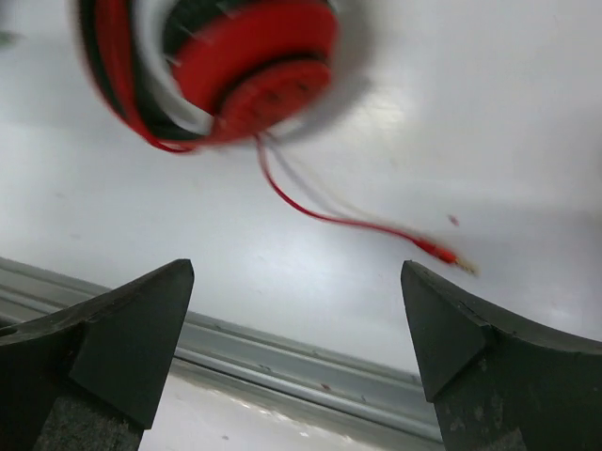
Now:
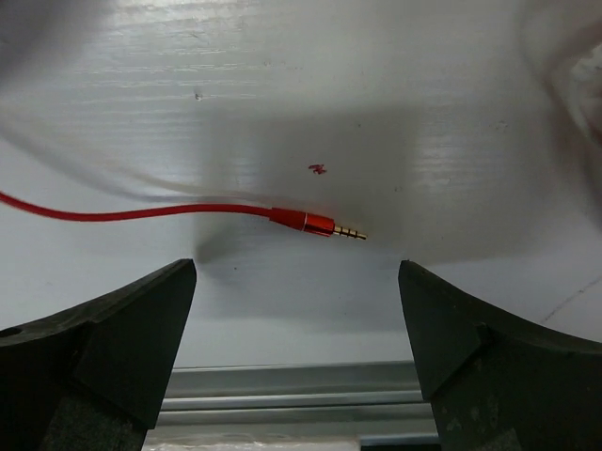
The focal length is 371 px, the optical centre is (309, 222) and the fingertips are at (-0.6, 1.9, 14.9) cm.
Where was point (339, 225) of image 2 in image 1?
[459, 260]
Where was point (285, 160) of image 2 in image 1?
[435, 210]
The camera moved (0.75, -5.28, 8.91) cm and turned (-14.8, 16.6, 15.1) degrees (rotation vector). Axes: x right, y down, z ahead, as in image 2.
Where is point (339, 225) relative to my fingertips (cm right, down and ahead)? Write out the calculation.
In image 1: (459, 260)
Lens distortion: small
With the camera's turn undone = (459, 260) rotated by (14.8, -16.6, -15.1) degrees = (338, 140)
Disparity in y = 140 - 225 = -85 px
Pixels from centre = 140 - 222 = -82 px
Depth = (focal length * move down - pixels from centre * move ahead) / disparity = (371 * (-5.28) - (-82) * 8.91) / (-85) = (-1958.88 - (-730.62)) / (-85) = -1228.26 / (-85) = 14.5 cm
Right of the camera = (x - centre x) * depth / focal length = (339 - 309) * 14.5 / 371 = 1.2 cm
Down from the camera = (y - centre y) * depth / focal length = (225 - 222) * 14.5 / 371 = 0.1 cm
Offset = (right, down, depth) - fingertips = (1.2, 0.1, 14.5) - (-0.6, 1.9, 14.9) = (1.8, -1.8, -0.4) cm
Would closing now pinch that exact spot? maybe
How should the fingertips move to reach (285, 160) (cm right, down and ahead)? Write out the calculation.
In image 1: (435, 210)
Lens distortion: small
With the camera's turn undone = (435, 210) rotated by (14.8, -16.6, -15.1) degrees = (307, 96)
Disparity in y = 96 - 160 = -64 px
Pixels from centre = 96 - 222 = -126 px
Depth = (focal length * move down - pixels from centre * move ahead) / disparity = (371 * (-5.28) - (-126) * 8.91) / (-64) = (-1958.88 - (-1122.66)) / (-64) = -836.22 / (-64) = 13.1 cm
Right of the camera = (x - centre x) * depth / focal length = (285 - 309) * 13.1 / 371 = -0.8 cm
Down from the camera = (y - centre y) * depth / focal length = (160 - 222) * 13.1 / 371 = -2.2 cm
Offset = (right, down, depth) - fingertips = (-0.8, -2.2, 13.1) - (-0.6, 1.9, 14.9) = (-0.2, -4.1, -1.8) cm
Would closing now pinch that exact spot? no
